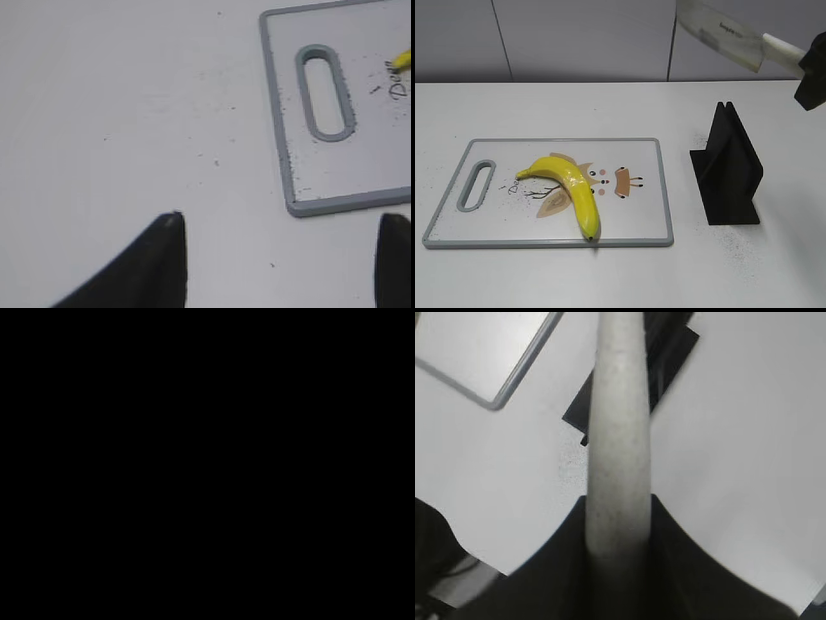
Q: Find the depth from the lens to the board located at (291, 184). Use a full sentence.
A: The distance between the lens and the board located at (291, 184) is 38.9 cm.
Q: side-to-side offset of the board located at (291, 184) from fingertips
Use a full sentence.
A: The lateral offset of the board located at (291, 184) from the gripper fingertips is 1.1 cm to the right.
